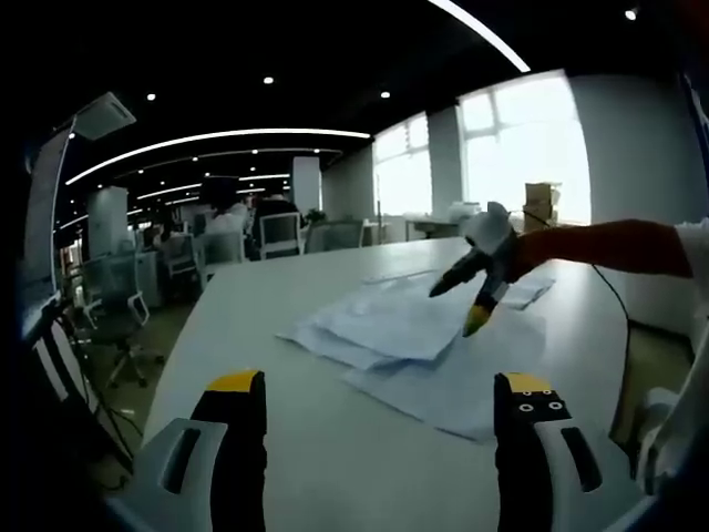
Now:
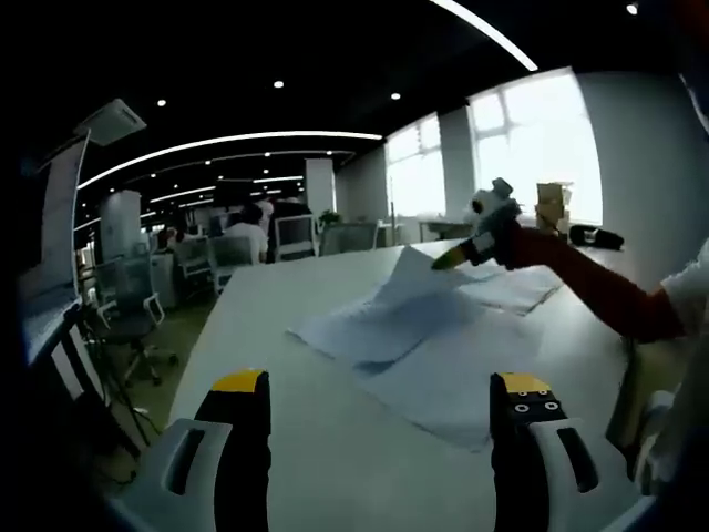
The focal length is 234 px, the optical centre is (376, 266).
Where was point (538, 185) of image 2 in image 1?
[527, 185]
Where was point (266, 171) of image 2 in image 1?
[253, 168]
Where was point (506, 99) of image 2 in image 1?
[497, 99]
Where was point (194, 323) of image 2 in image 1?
[177, 321]
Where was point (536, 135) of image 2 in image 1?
[526, 137]
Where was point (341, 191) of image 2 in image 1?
[328, 189]
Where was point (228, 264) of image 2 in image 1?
[214, 262]
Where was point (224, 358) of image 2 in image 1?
[210, 359]
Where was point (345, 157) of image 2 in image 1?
[332, 156]
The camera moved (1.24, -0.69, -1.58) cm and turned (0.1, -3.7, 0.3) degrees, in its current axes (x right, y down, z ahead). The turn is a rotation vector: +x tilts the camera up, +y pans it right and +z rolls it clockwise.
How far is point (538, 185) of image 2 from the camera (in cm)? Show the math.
Same point in image 1: (527, 185)
Lens distortion: too large to triangulate
Estimated depth ≈ 135.5 cm
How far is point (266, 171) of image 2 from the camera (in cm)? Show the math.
Same point in image 1: (253, 168)
Lens distortion: too large to triangulate
Estimated depth ≈ 581.1 cm
